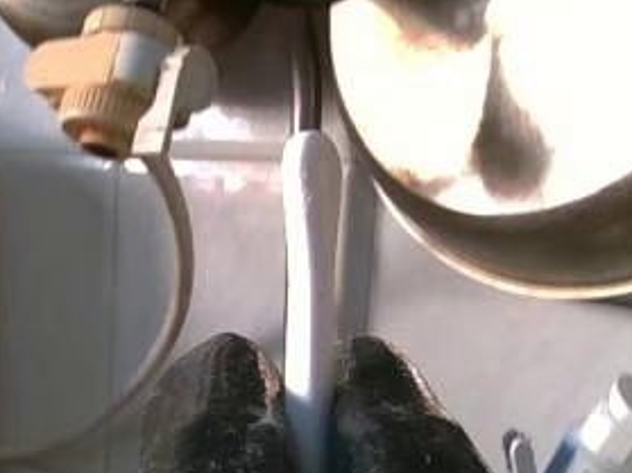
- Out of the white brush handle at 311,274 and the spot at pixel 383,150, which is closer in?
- Closer: the white brush handle at 311,274
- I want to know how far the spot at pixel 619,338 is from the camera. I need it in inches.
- I'd say 18.3 in.
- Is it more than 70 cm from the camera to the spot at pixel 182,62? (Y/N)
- N.
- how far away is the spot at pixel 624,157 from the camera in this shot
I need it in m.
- Somewhere near 0.378 m.
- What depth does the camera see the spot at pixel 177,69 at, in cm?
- Approximately 34.8 cm.
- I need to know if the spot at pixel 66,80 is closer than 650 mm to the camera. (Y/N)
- Y.
